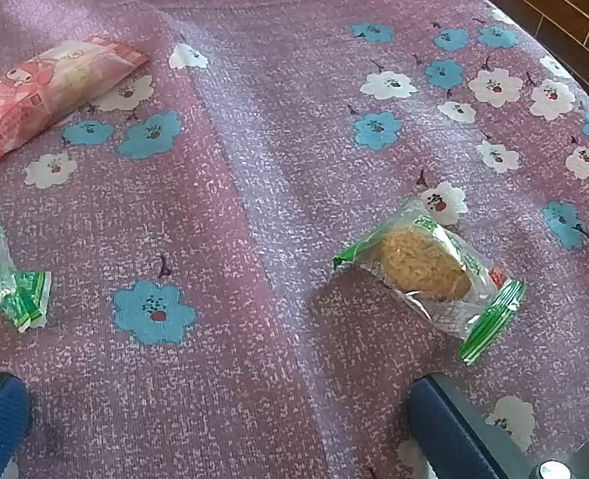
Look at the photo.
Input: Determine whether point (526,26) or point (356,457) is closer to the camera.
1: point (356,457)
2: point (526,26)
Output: 1
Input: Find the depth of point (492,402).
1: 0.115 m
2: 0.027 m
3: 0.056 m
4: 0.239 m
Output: 1
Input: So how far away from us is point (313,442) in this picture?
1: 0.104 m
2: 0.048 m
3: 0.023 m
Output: 1
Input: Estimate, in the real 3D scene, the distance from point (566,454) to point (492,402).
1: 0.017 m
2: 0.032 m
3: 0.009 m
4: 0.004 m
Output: 2
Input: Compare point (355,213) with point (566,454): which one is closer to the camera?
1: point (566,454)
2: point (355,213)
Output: 1
